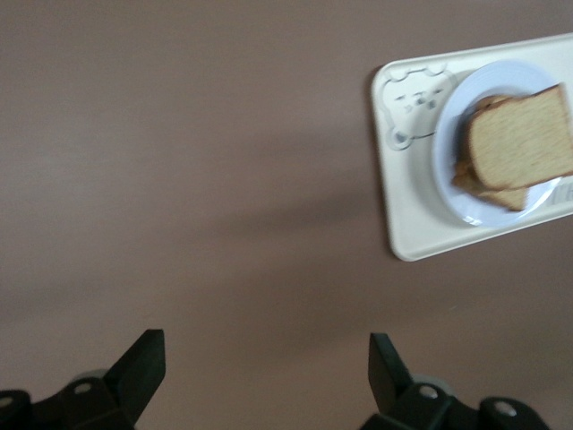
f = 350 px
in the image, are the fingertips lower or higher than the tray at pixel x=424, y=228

Lower

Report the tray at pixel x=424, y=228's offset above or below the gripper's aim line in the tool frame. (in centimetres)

1.9 up

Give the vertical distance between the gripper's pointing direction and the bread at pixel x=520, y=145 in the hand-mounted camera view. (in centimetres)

13.0 up

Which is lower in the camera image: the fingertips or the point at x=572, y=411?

The point at x=572, y=411

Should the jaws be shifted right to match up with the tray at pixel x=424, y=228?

Yes

